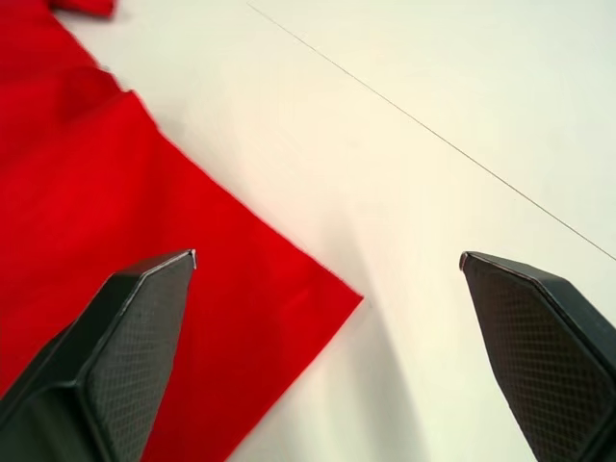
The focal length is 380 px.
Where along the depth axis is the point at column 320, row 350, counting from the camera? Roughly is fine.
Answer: Roughly 15 cm.
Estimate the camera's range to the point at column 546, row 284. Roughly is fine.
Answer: Roughly 7 cm.
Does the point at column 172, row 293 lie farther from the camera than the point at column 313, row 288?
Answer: No.
